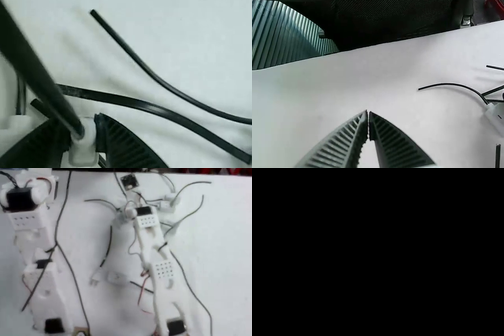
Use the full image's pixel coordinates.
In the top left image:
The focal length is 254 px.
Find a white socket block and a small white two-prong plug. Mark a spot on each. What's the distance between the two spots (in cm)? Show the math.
White socket block: at (11, 124), depth ≈ 13.5 cm
Small white two-prong plug: at (82, 143), depth ≈ 11.8 cm
Offset across the image ≈ 3.9 cm
Depth offset = 13.5 − 11.8 = 1.7 cm
Distance = √(offset across the image² + depth offset²) = √(3.9² + 1.7²) = 4.3 cm
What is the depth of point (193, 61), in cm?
16.0
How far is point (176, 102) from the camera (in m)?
0.153
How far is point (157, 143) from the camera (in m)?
0.147
